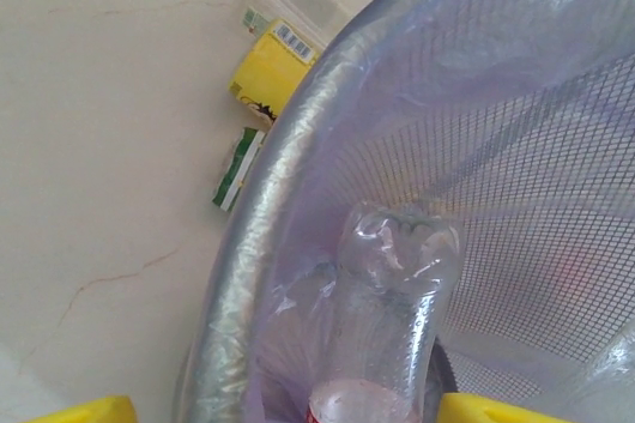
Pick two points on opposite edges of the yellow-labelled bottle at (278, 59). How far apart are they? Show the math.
Real span ≈ 6.0 cm
Edges: (249, 104), (296, 33)
Apparent span = √((296 - 249)² + (104 - 33)²) = 85 px
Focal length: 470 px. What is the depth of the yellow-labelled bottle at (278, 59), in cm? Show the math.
Distance from the camera = focal length · real span / apparent span = 470 · 6.0 / 85 = 33.2 cm
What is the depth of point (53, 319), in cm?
30.8
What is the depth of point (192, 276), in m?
0.343
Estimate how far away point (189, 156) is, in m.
0.369
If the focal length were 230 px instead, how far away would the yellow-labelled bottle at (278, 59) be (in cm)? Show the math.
Distance from the camera = focal length · real span / apparent span = 230 · 6.0 / 85 = 16.2 cm
